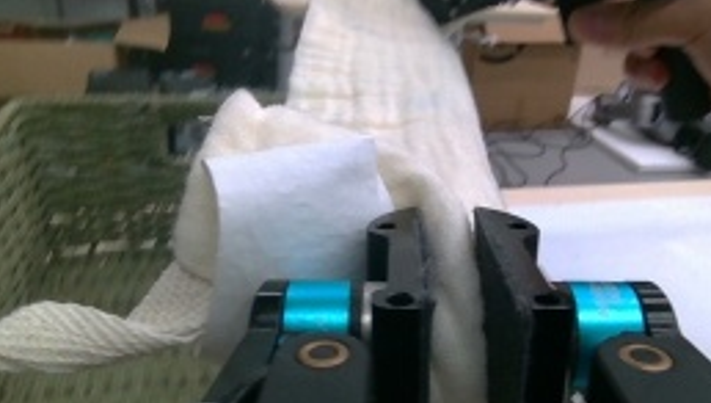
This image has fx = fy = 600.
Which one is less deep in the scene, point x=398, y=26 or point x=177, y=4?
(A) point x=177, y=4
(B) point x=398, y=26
(B)
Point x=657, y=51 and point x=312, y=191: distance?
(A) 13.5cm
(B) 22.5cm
(B)
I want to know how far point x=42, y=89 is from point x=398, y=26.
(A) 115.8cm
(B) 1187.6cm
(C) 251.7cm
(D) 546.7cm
(C)
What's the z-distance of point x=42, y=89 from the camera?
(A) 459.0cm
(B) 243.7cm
(B)
